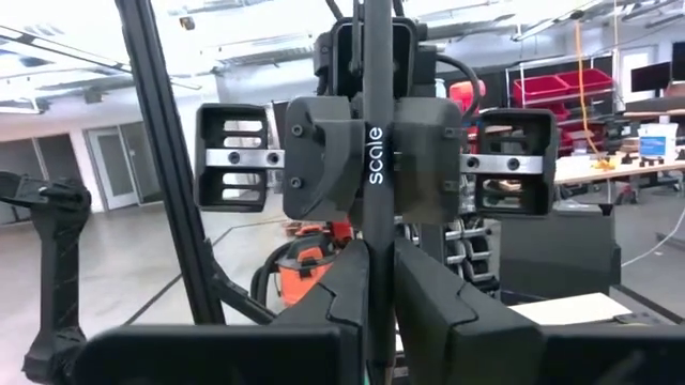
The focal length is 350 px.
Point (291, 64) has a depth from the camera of 478.8 cm.
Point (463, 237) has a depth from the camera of 211.2 cm.
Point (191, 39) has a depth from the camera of 403.8 cm.
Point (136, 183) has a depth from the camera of 493.3 cm.
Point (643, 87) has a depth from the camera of 345.1 cm.
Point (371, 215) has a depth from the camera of 10.1 cm.
